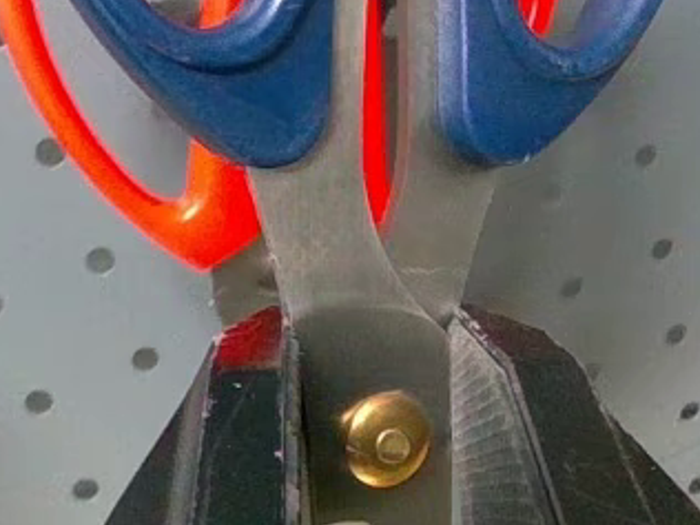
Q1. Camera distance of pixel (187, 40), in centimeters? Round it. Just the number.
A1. 7

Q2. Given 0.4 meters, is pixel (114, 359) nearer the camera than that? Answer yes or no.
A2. yes

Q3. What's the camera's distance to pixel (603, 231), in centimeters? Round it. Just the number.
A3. 21

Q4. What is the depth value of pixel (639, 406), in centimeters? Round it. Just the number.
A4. 23

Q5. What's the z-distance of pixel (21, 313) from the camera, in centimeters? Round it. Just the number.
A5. 17

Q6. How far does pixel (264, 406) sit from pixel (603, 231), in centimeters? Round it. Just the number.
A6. 15

